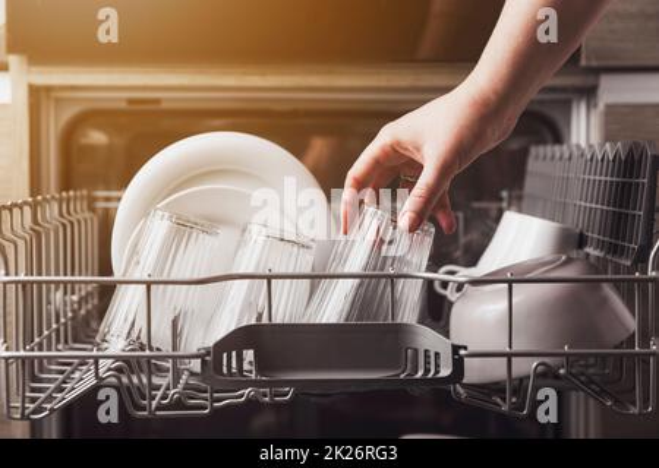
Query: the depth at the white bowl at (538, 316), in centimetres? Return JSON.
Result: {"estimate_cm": 133.4}
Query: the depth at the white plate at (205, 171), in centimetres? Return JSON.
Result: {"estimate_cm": 146.3}
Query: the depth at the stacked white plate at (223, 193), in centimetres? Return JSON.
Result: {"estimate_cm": 143.4}
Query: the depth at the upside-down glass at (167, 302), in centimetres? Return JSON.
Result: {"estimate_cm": 132.6}
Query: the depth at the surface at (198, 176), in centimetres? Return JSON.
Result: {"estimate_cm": 146.5}
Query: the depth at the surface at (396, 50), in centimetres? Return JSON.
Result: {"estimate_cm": 162.4}
